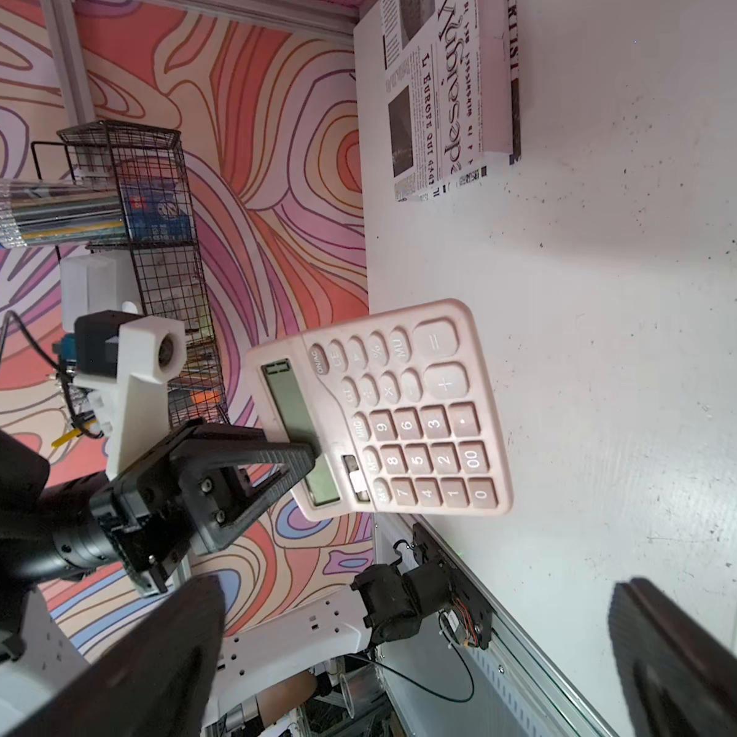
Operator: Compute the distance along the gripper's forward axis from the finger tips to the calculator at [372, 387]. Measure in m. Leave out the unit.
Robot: 0.156
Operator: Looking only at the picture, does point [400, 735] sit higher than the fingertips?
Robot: no
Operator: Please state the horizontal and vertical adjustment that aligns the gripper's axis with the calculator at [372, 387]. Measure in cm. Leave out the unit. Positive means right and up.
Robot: [-3.3, -3.4]
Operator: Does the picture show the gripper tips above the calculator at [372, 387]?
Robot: no
